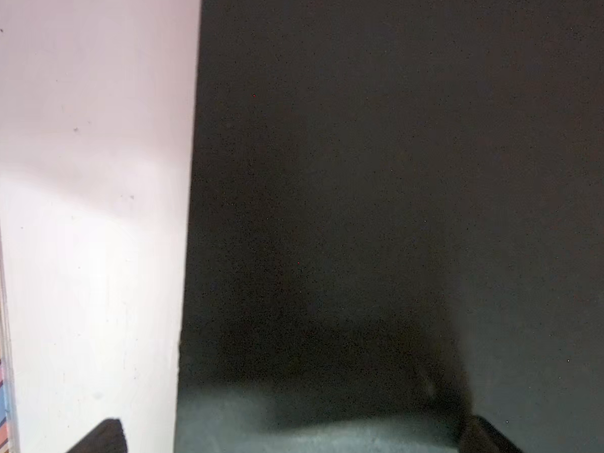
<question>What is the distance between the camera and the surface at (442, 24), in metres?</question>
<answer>0.089 metres</answer>
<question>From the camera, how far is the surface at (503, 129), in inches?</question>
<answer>3.6 inches</answer>
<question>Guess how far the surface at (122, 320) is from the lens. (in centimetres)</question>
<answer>15.7 centimetres</answer>
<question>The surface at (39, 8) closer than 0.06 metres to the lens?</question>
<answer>nope</answer>
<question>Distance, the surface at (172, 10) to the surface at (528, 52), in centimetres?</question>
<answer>11.5 centimetres</answer>
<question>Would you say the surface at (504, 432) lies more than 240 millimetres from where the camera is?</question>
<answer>nope</answer>
